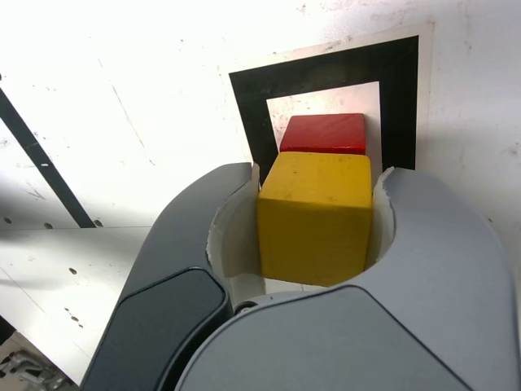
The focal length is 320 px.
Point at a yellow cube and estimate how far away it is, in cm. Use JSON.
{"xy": [313, 203], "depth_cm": 10.6}
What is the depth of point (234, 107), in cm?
19.1
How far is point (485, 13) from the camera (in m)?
0.14
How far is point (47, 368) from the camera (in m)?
2.66
